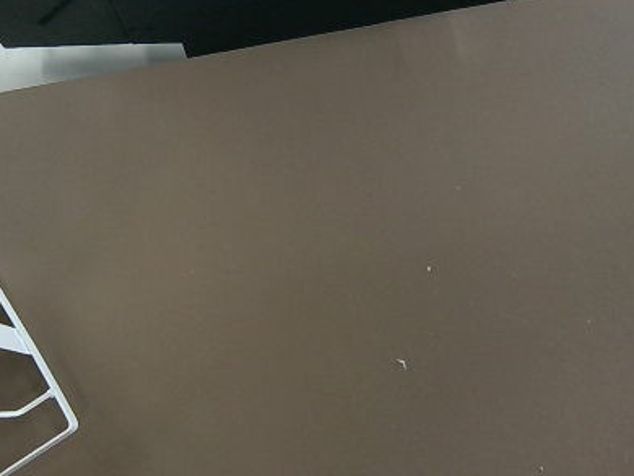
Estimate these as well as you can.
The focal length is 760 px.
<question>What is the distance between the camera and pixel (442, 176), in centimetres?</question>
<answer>~51.2 cm</answer>
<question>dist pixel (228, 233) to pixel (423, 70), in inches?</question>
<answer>~6.9 in</answer>
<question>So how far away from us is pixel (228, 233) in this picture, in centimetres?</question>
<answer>~50.1 cm</answer>
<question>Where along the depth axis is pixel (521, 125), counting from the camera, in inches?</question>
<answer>~20.5 in</answer>
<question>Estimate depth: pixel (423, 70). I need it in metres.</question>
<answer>~0.530 m</answer>
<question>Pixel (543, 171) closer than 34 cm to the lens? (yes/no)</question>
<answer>no</answer>
